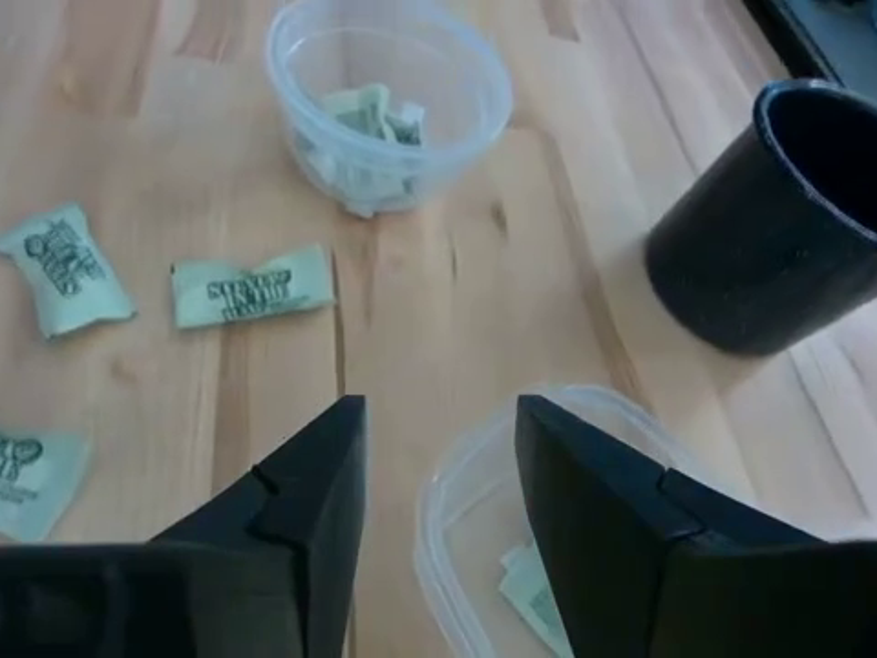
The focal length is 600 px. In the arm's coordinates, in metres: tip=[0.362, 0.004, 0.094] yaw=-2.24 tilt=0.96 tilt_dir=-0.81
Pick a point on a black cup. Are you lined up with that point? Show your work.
Black cup: at (830, 209)
Spot straight below the gripper: (368, 555)
Error right in the picture ≈ 0.151 m
Error up in the picture ≈ 0.106 m
Picture right, in the arm's axes = (cos(yaw), sin(yaw)) = (cos(-2.24), sin(-2.24)) = (-0.620, -0.784)
Picture up, in the arm's axes = (-sin(yaw), cos(yaw)) = (0.784, -0.620)
Move = error right × picture right + error up × picture up = 0.151 × (-0.620, -0.784) + 0.106 × (0.784, -0.620) = (-0.011, -0.184) m
Goal = tip + move = (0.362, 0.004) + (-0.011, -0.184) = (0.351, -0.180) m
Distance to move = √((-0.011)² + (-0.184)²) = 0.184 m
Lined up (within 0.02 m)? 0.184 ≥ 0.02, so no
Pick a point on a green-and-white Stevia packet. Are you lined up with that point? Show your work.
Green-and-white Stevia packet: at (225, 293)
Spot straight below the gripper: (368, 555)
Error right in the picture ≈ -0.061 m
Error up in the picture ≈ 0.091 m
Picture right, in the arm's axes = (cos(yaw), sin(yaw)) = (cos(-2.24), sin(-2.24)) = (-0.620, -0.784)
Picture up, in the arm's axes = (-sin(yaw), cos(yaw)) = (0.784, -0.620)
Move = error right × picture right + error up × picture up = -0.061 × (-0.620, -0.784) + 0.091 × (0.784, -0.620) = (0.109, -0.009) m
Goal = tip + move = (0.362, 0.004) + (0.109, -0.009) = (0.471, -0.005) m
Distance to move = √(0.109² + (-0.009)²) = 0.109 m
Lined up (within 0.02 m)? 0.109 ≥ 0.02, so no
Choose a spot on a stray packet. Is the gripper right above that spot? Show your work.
Stray packet: at (6, 476)
Spot straight below the gripper: (368, 555)
Error right in the picture ≈ -0.114 m
Error up in the picture ≈ 0.015 m
Picture right, in the arm's axes = (cos(yaw), sin(yaw)) = (cos(-2.24), sin(-2.24)) = (-0.620, -0.784)
Picture up, in the arm's axes = (-sin(yaw), cos(yaw)) = (0.784, -0.620)
Move = error right × picture right + error up × picture up = -0.114 × (-0.620, -0.784) + 0.015 × (0.784, -0.620) = (0.082, 0.080) m
Goal = tip + move = (0.362, 0.004) + (0.082, 0.080) = (0.444, 0.084) m
Distance to move = √(0.082² + 0.080²) = 0.115 m
Lined up (within 0.02 m)? 0.115 ≥ 0.02, so no
